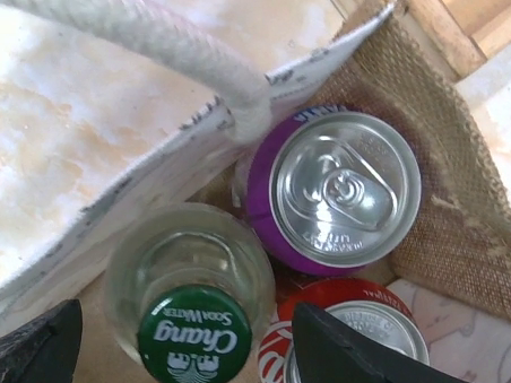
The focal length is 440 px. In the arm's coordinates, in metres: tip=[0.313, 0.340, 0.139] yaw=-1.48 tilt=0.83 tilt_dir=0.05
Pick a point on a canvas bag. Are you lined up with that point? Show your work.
Canvas bag: at (470, 219)
Where the gripper would land if lowered vertically: (187, 305)
Offset right in the image ≈ 0.091 m
Offset up in the image ≈ 0.030 m
Image right, in the arm's axes = (cos(yaw), sin(yaw)) = (cos(-1.48), sin(-1.48)) = (0.091, -0.996)
Image up, in the arm's axes = (-sin(yaw), cos(yaw)) = (0.996, 0.091)
Move = offset right * image right + offset up * image up = 0.091 * (0.091, -0.996) + 0.030 * (0.996, 0.091) = (0.038, -0.088) m
Target = tip + move = (0.313, 0.340) + (0.038, -0.088) = (0.351, 0.252) m
Distance to move = sqrt(0.038^2 + (-0.088)^2) = 0.096 m
Lined up (within 0.02 m)? 0.096 >= 0.02, so no
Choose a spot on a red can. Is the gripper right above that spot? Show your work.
Red can: at (352, 304)
Where the gripper would land if lowered vertically: (187, 305)
Offset right in the image ≈ 0.060 m
Offset up in the image ≈ -0.001 m
Image right, in the arm's axes = (cos(yaw), sin(yaw)) = (cos(-1.48), sin(-1.48)) = (0.091, -0.996)
Image up, in the arm's axes = (-sin(yaw), cos(yaw)) = (0.996, 0.091)
Move = offset right * image right + offset up * image up = 0.060 * (0.091, -0.996) + (-0.001) * (0.996, 0.091) = (0.004, -0.060) m
Target = tip + move = (0.313, 0.340) + (0.004, -0.060) = (0.317, 0.280) m
Distance to move = sqrt(0.004^2 + (-0.060)^2) = 0.060 m
Lined up (within 0.02 m)? 0.060 >= 0.02, so no
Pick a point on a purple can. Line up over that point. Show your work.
Purple can: at (335, 191)
Where the gripper would land if lowered vertically: (187, 305)
Offset right in the image ≈ 0.052 m
Offset up in the image ≈ 0.039 m
Image right, in the arm's axes = (cos(yaw), sin(yaw)) = (cos(-1.48), sin(-1.48)) = (0.091, -0.996)
Image up, in the arm's axes = (-sin(yaw), cos(yaw)) = (0.996, 0.091)
Move = offset right * image right + offset up * image up = 0.052 * (0.091, -0.996) + 0.039 * (0.996, 0.091) = (0.044, -0.048) m
Target = tip + move = (0.313, 0.340) + (0.044, -0.048) = (0.357, 0.292) m
Distance to move = sqrt(0.044^2 + (-0.048)^2) = 0.065 m
Already lined up (within 0.02 m)? 0.065 >= 0.02, so no
